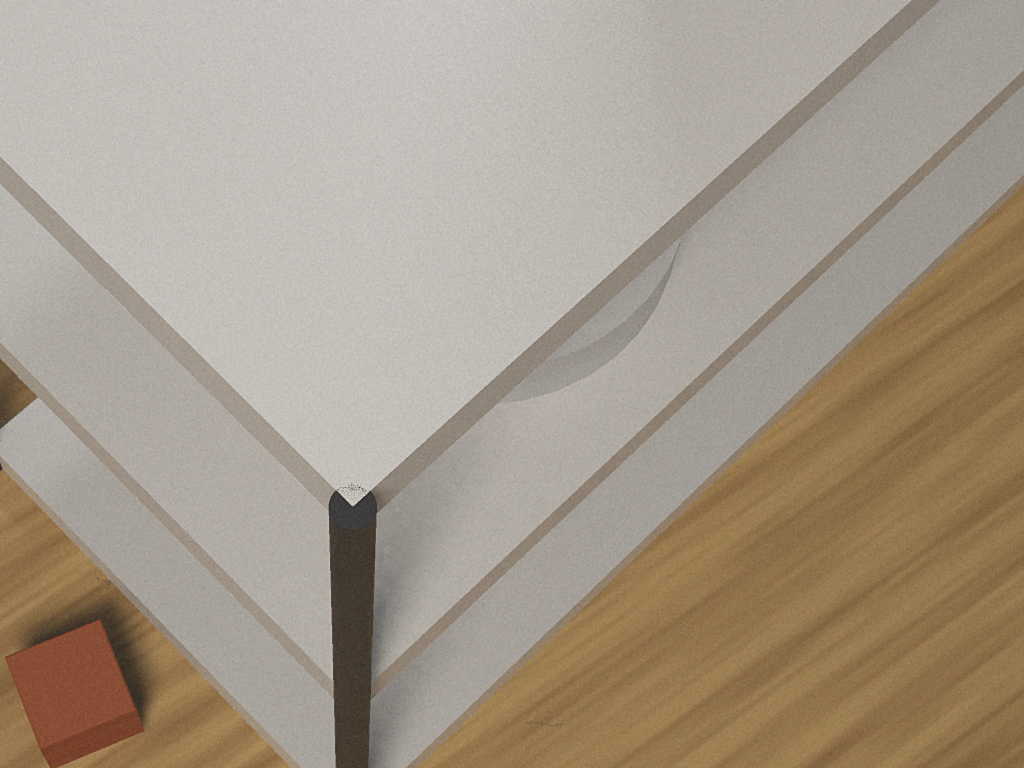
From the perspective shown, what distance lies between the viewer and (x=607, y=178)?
0.46m

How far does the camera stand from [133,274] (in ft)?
1.46

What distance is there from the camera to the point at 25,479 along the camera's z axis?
0.74 m

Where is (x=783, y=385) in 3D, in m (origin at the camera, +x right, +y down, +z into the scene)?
(0.087, 0.000, 0.763)

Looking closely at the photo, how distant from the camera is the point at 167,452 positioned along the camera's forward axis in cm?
58.7

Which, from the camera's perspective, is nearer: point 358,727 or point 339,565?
point 339,565

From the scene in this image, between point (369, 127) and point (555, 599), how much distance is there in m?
0.30

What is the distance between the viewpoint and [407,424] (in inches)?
17.19

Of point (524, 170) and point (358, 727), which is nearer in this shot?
point (524, 170)

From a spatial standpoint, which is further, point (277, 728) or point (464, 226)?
point (277, 728)

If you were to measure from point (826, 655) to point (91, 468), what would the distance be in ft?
0.78

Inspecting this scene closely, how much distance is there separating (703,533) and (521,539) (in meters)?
0.19

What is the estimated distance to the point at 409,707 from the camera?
717 mm

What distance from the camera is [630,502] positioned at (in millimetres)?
746

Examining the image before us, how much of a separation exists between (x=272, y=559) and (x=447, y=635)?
0.16m

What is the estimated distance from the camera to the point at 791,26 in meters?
0.47

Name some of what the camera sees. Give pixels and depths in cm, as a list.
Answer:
- block (74,694): 69.9 cm

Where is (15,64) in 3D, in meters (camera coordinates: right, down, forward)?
(-0.096, -0.062, 0.458)
